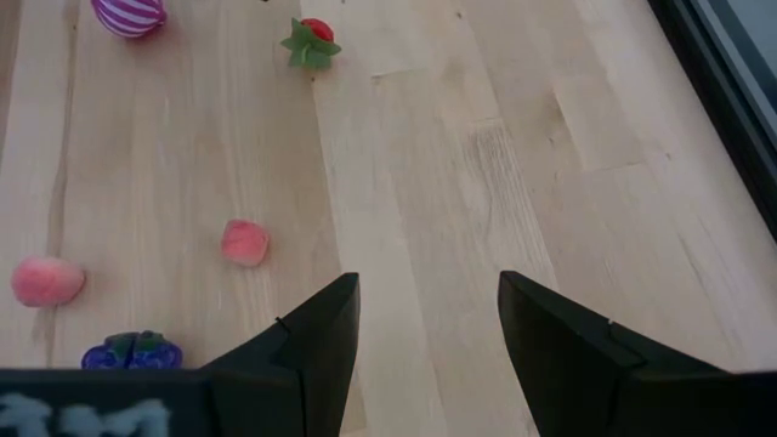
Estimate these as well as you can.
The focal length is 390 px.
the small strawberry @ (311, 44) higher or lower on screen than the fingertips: higher
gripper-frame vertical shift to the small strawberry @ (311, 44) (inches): up 3.0
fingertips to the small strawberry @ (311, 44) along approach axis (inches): 9.0
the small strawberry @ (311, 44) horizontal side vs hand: left
